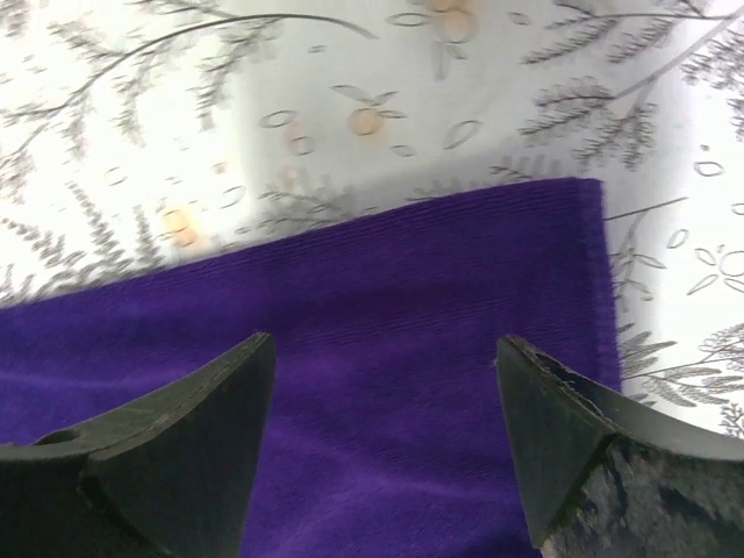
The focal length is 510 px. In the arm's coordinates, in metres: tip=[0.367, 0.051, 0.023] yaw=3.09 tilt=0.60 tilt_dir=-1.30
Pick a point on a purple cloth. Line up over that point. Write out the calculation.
Purple cloth: at (387, 295)
Where the gripper would land: (398, 316)
Error right in the picture: about -0.004 m
Error up in the picture: about 0.007 m
Picture right, in the arm's axes = (cos(yaw), sin(yaw)) = (cos(3.09), sin(3.09)) = (-0.999, 0.052)
Picture up, in the arm's axes = (-sin(yaw), cos(yaw)) = (-0.052, -0.999)
Move = error right * picture right + error up * picture up = -0.004 * (-0.999, 0.052) + 0.007 * (-0.052, -0.999) = (0.004, -0.007) m
Goal = tip + move = (0.367, 0.051) + (0.004, -0.007) = (0.371, 0.044) m
Length of the move = sqrt(0.004^2 + (-0.007)^2) = 0.008 m
Already lined up (within 0.02 m)? 0.008 < 0.02, so yes
